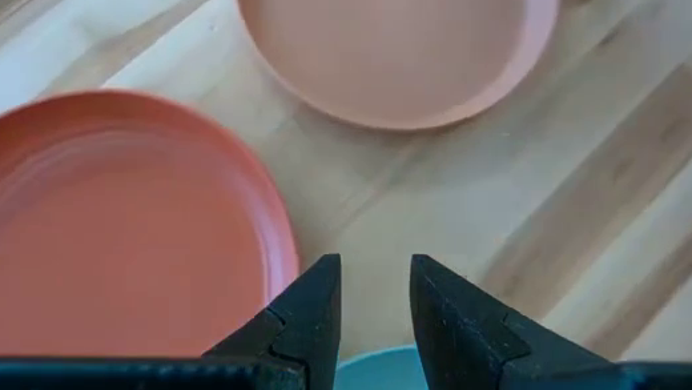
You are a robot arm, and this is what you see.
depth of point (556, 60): 10.3 inches
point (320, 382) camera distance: 2.6 inches
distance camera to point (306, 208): 9.4 inches
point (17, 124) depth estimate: 8.4 inches
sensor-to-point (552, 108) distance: 10.1 inches
